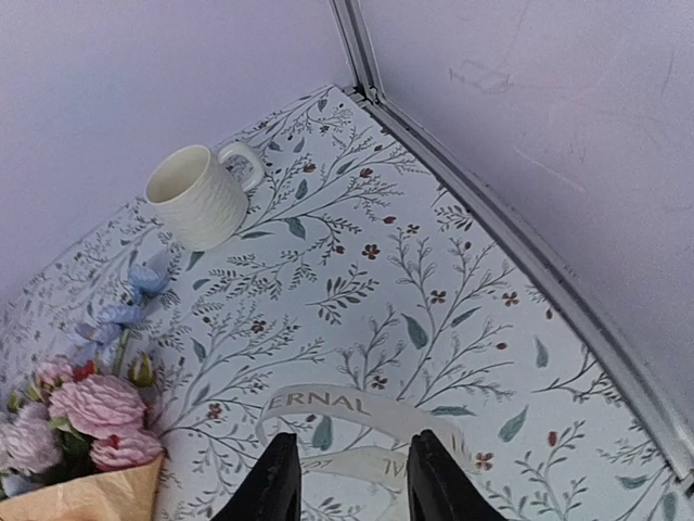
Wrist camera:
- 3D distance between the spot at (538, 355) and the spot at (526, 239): 144mm
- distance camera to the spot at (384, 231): 357mm
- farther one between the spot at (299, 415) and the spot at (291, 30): the spot at (291, 30)
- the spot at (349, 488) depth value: 240mm
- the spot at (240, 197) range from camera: 406mm
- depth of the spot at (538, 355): 256mm
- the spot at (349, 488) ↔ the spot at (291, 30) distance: 541mm
